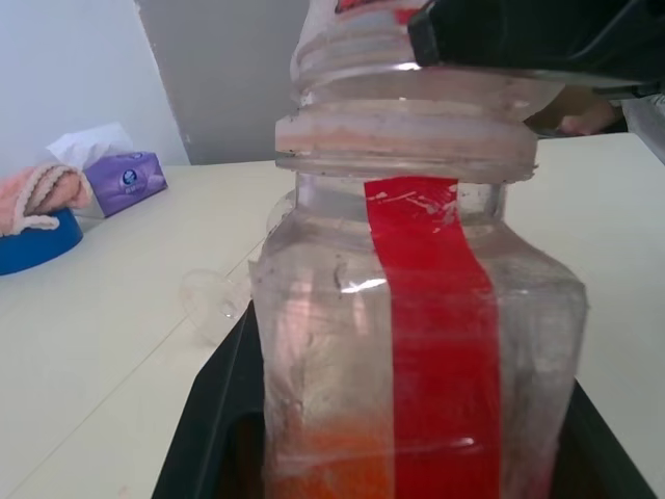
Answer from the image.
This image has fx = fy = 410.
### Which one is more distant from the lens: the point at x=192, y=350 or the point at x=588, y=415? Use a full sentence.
Of the point at x=192, y=350 and the point at x=588, y=415, the more distant from the viewpoint is the point at x=192, y=350.

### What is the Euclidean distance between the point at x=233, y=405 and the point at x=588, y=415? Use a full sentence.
The distance separating the point at x=233, y=405 and the point at x=588, y=415 is roughly 2.2 inches.

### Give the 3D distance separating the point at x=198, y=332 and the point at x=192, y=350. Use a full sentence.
As the crow flies, the point at x=198, y=332 to the point at x=192, y=350 is 0.8 inches.

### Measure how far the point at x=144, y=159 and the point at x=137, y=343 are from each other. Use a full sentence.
The distance from the point at x=144, y=159 to the point at x=137, y=343 is 17.0 inches.

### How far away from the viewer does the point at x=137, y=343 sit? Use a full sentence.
The z-distance from the camera to the point at x=137, y=343 is 12.6 inches.

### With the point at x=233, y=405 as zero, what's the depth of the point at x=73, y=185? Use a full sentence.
The depth gap between the point at x=233, y=405 and the farther point at x=73, y=185 is 19.0 inches.

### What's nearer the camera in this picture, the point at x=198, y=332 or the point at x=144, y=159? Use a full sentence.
Between the point at x=198, y=332 and the point at x=144, y=159, the one that comes first in depth is the point at x=198, y=332.

